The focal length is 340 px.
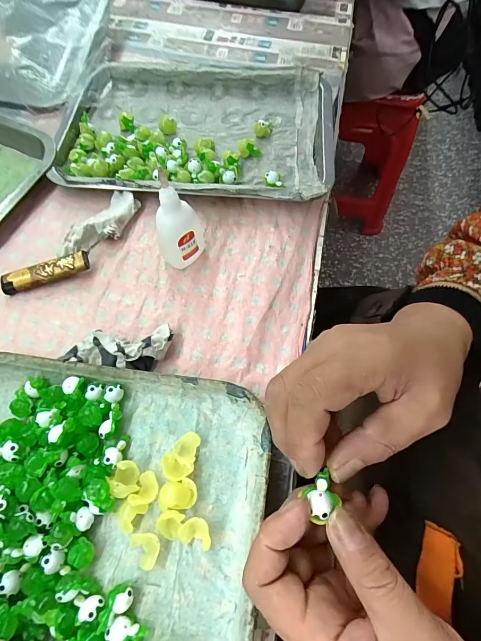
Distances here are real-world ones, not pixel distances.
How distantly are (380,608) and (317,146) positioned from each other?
40.3cm

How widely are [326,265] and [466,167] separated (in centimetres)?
71.5

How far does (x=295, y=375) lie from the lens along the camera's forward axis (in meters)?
0.198

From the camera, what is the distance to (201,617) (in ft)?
0.727

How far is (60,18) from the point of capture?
43.8 centimetres

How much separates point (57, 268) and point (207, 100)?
0.290 meters

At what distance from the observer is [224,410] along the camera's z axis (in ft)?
0.897

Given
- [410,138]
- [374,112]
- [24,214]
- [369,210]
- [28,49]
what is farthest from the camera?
[369,210]

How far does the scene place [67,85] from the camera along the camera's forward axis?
0.416 m

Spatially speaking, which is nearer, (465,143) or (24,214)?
(24,214)

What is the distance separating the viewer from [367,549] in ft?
0.566

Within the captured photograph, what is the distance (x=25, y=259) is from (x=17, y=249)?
17mm

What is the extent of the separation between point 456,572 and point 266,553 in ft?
0.453

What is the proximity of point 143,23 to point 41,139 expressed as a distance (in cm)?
28.9

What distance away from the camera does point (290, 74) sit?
42.3 centimetres

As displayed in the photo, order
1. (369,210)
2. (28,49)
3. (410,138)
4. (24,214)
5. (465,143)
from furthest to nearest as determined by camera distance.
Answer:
(465,143) > (369,210) > (410,138) > (28,49) > (24,214)

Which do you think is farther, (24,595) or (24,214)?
(24,214)

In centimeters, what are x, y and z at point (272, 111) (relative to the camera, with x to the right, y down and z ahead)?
(3.9, -25.8, 42.5)

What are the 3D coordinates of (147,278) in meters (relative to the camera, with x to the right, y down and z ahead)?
(-0.091, -0.041, 0.336)

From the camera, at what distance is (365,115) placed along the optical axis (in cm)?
87.9

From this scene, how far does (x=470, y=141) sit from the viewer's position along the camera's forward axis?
1.345m

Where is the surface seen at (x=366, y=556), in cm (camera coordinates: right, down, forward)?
(6.2, 11.7, 17.0)

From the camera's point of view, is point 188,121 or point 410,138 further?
point 410,138
